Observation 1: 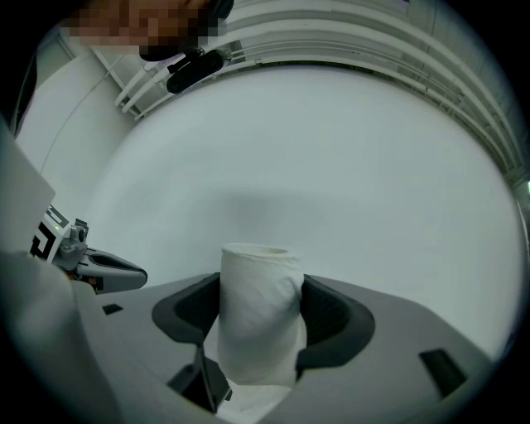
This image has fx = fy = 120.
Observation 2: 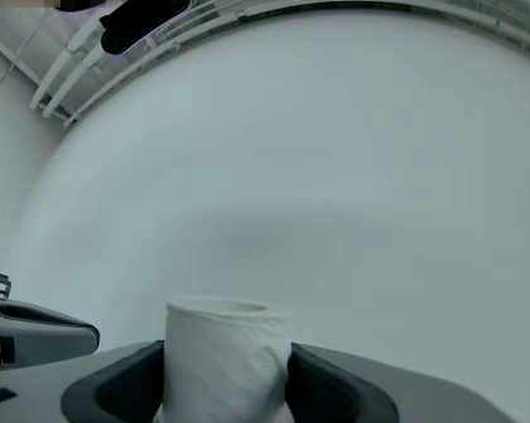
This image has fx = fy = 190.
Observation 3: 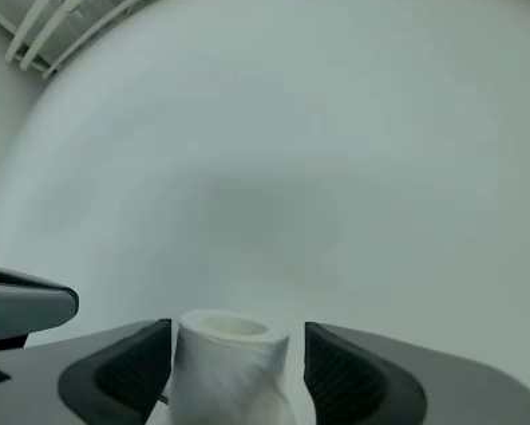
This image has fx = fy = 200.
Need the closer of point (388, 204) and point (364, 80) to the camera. point (388, 204)
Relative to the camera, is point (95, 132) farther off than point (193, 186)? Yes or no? Yes
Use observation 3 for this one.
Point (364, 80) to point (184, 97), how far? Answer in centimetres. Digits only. 24.4
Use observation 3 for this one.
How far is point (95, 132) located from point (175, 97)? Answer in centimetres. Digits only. 21.1
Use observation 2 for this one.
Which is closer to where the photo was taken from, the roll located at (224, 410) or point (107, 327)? roll located at (224, 410)
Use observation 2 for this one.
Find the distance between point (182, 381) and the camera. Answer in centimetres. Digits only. 6.2
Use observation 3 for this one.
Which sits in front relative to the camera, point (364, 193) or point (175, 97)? point (364, 193)
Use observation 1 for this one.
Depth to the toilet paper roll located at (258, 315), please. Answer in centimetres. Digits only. 6.3
